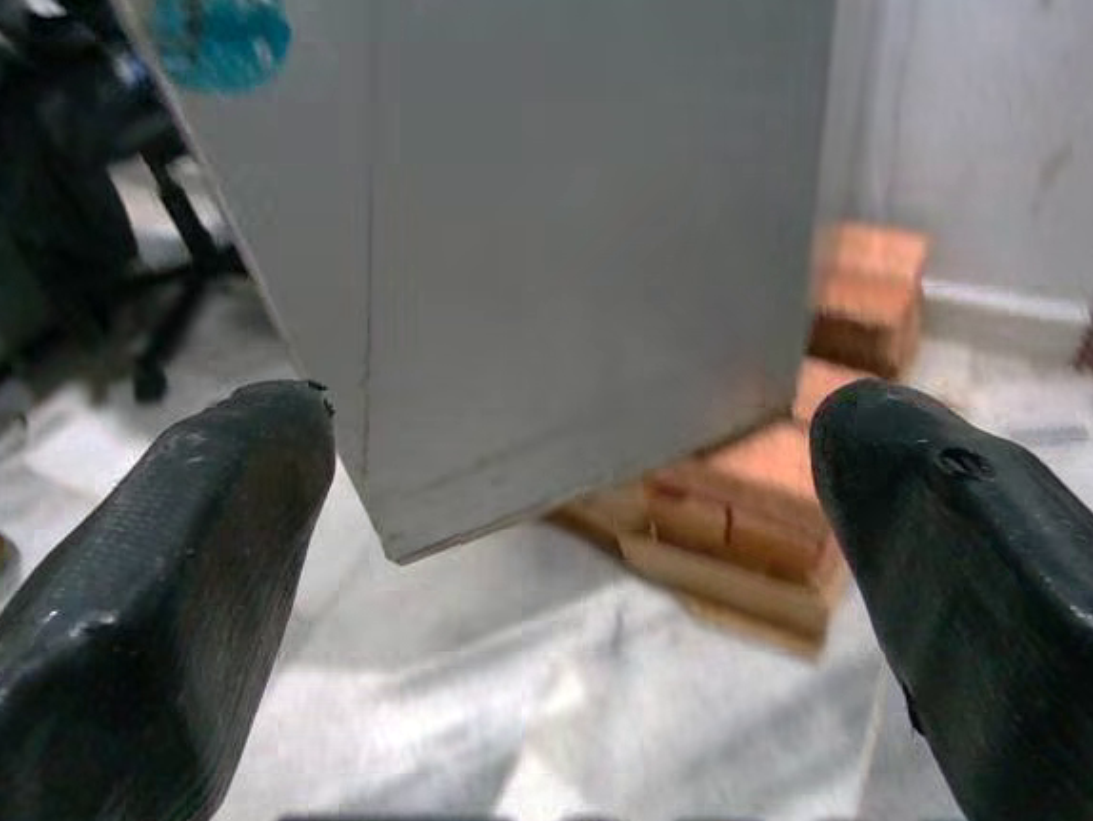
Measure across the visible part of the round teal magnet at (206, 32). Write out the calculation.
True span ≈ 6.4 cm
Opposite edges: (151, 32), (290, 32)
Span in pixels = 290 - 151 = 139 px
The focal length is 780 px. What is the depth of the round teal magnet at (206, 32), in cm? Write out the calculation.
Depth = focal length · true span / span in pixels = 780 · 6.4 / 139 = 35.9 cm
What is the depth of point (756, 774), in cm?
76.2
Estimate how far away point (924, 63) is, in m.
0.924
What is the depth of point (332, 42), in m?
0.401
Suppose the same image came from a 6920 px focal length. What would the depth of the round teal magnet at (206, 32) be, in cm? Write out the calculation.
Depth = focal length · true span / span in pixels = 6920 · 6.4 / 139 = 318.6 cm
